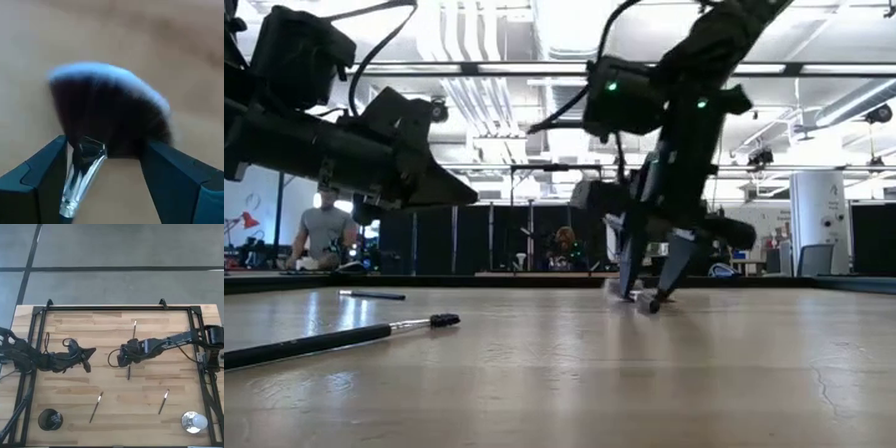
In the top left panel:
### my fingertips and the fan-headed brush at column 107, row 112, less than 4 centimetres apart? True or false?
True.

